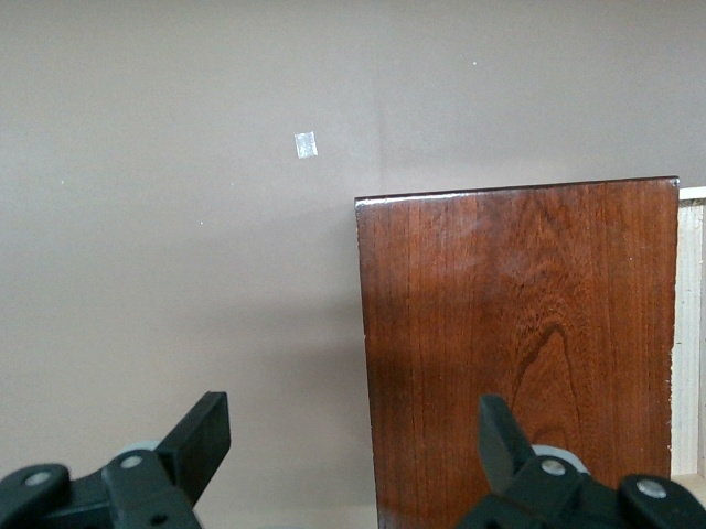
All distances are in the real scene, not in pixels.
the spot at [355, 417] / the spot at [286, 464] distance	12.0 cm
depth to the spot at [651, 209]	33.6 cm
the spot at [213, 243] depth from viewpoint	55.2 cm
